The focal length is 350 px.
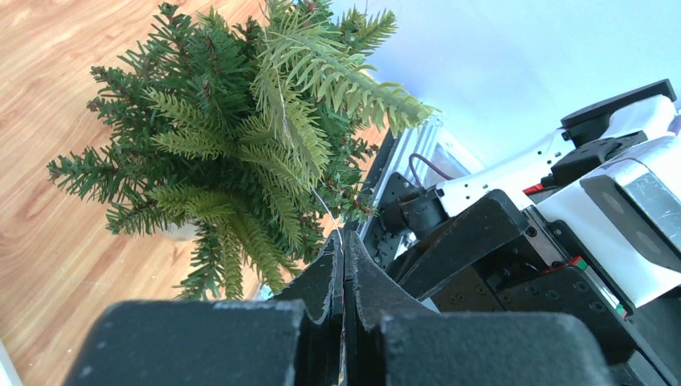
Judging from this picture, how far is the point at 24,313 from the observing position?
0.364m

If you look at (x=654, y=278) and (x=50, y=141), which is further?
(x=50, y=141)

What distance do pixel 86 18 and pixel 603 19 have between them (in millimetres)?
765

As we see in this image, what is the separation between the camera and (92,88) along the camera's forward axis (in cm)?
44.8

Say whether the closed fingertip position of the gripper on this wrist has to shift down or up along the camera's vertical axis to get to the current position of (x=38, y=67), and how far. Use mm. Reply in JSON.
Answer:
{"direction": "up", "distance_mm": 175}

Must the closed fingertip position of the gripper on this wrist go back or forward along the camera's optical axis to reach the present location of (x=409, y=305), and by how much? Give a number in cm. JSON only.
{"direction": "back", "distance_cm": 7.6}

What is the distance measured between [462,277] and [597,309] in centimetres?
6.5

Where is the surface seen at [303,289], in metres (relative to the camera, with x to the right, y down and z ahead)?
(-0.011, 0.023, 0.085)

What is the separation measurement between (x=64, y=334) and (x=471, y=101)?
787 mm

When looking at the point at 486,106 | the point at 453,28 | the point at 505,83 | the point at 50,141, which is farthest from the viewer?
the point at 486,106

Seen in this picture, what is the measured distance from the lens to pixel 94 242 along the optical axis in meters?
0.411

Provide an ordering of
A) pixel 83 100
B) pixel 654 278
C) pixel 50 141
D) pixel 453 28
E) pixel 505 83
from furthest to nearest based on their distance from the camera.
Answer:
pixel 505 83, pixel 453 28, pixel 83 100, pixel 50 141, pixel 654 278

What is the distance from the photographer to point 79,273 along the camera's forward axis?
1.301 feet

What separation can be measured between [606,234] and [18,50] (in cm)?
60.7

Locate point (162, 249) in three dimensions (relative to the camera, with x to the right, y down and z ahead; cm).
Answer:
(-24.0, 6.9, 44.9)

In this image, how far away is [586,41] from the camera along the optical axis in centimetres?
57.7

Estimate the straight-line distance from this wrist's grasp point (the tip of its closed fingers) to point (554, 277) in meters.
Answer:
0.098

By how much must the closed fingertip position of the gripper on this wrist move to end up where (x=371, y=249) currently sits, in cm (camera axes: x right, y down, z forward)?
(4.6, 7.9, 47.9)

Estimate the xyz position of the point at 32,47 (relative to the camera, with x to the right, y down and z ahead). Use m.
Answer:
(-0.387, -0.183, 0.424)

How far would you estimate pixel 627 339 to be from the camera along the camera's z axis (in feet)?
0.469

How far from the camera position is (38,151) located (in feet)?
1.321

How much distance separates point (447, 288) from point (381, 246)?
16.87 inches

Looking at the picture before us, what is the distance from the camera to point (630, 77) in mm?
599

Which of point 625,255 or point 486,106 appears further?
point 486,106

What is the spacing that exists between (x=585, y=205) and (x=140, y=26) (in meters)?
0.591

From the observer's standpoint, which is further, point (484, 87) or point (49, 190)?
point (484, 87)

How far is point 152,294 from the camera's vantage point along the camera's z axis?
43.1cm
